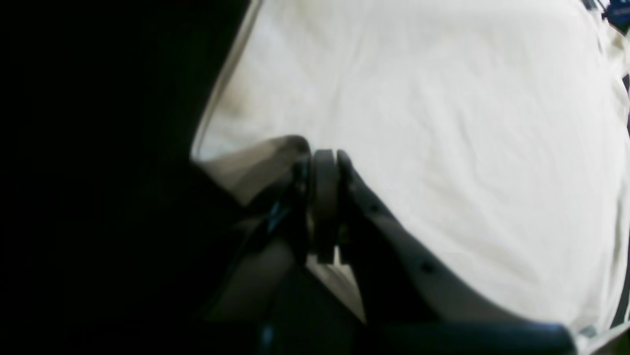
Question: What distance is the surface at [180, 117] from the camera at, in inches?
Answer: 4.9

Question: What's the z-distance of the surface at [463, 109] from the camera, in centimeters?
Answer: 22.2

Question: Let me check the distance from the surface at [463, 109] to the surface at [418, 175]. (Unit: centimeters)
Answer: 7.9

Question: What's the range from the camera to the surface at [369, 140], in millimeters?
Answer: 175

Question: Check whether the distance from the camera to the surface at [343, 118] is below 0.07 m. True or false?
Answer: False.

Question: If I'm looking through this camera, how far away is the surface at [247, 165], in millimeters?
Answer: 138

